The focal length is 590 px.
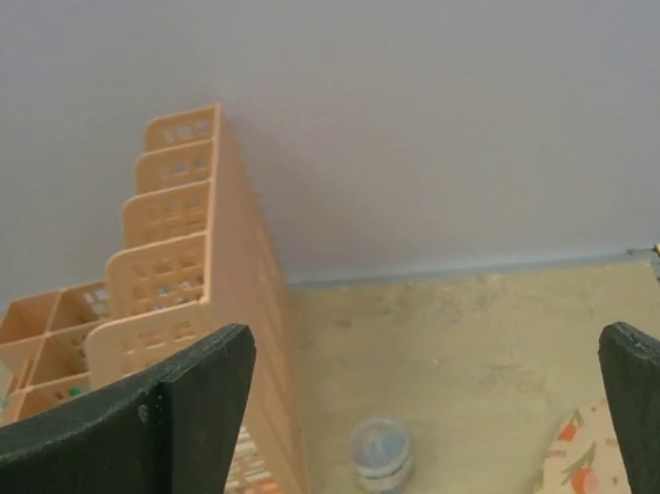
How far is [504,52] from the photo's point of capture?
23.44 inches

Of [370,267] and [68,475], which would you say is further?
[370,267]

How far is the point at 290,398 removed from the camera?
0.618 m

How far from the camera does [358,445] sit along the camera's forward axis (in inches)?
21.48

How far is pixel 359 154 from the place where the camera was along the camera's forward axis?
697mm

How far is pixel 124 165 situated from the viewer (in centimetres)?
75.1

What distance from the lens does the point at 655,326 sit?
61.6cm

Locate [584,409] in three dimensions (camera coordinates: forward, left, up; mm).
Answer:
(513, -238, -153)

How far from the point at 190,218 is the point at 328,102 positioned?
213 mm

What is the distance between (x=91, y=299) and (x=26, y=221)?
0.451ft

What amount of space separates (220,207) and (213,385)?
1.296ft

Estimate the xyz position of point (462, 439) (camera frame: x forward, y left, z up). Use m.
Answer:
(0.575, -0.135, -0.196)

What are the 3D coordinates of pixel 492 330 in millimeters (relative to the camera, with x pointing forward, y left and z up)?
(676, -194, -100)

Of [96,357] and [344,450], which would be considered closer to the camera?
[96,357]

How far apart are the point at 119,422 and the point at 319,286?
0.717 m

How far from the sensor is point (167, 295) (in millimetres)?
492

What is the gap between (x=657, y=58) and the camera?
574mm

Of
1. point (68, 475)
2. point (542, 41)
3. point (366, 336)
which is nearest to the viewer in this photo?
point (68, 475)

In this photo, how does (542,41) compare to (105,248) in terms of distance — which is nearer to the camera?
(542,41)

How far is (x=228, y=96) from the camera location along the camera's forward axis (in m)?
0.673

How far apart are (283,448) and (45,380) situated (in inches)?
12.65

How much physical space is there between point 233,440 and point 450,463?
1.547ft

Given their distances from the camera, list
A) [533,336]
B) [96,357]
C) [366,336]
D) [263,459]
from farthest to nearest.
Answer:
[366,336]
[533,336]
[263,459]
[96,357]
